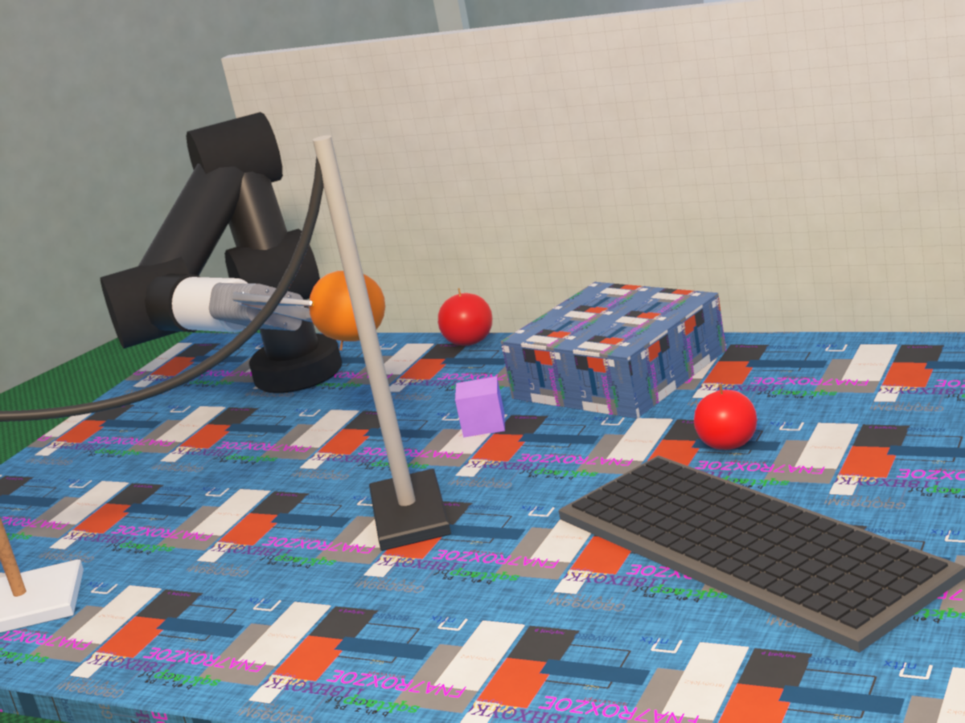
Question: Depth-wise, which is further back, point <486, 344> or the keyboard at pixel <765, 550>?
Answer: Point <486, 344>.

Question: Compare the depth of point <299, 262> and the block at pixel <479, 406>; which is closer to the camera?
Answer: Point <299, 262>.

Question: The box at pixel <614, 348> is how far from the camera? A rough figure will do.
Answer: 5 feet.

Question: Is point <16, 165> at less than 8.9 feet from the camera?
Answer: No.

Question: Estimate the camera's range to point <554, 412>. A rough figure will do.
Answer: 5 feet.

